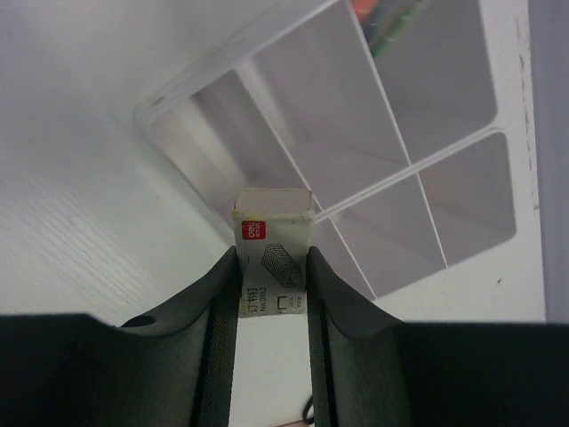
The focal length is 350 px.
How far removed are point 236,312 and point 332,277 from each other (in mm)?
49

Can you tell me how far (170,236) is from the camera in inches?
10.09

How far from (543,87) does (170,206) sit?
0.471 m

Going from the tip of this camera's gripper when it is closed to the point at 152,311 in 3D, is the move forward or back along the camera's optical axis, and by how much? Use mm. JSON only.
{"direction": "back", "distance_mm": 63}

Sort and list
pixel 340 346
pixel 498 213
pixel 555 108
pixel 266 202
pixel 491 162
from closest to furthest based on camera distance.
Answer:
pixel 340 346, pixel 266 202, pixel 491 162, pixel 498 213, pixel 555 108

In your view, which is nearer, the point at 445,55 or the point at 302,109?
the point at 445,55

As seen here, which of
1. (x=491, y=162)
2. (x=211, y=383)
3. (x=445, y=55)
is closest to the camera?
(x=211, y=383)

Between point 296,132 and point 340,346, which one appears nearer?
point 340,346

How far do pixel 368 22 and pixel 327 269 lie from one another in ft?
0.382

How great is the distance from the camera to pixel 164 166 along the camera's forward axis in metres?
0.238

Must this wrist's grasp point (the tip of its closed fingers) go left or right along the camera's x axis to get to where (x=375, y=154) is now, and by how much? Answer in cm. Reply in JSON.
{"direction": "right", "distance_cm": 5.9}

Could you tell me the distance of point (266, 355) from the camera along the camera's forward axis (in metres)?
0.344

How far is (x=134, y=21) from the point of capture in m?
0.203

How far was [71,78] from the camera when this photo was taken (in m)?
0.197

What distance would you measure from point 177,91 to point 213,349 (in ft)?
0.437

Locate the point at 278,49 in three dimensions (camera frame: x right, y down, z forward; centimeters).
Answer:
(-0.7, -10.0, 20.7)

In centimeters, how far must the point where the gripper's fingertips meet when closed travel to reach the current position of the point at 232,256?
2.1

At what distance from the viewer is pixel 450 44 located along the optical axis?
0.558 ft

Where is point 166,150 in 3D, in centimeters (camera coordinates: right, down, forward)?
(-8.3, -4.4, 23.2)

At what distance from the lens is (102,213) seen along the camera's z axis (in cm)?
22.8

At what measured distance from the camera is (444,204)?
267mm

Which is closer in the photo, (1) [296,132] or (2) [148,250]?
(2) [148,250]

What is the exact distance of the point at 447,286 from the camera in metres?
0.469

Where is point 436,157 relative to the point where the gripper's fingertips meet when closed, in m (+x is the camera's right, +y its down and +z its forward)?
(0.087, -0.057, 0.039)

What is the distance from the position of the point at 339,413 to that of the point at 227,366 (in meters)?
0.053

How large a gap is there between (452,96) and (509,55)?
0.266 meters

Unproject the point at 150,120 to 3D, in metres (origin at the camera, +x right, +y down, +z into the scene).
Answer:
(-0.065, -0.044, 0.160)
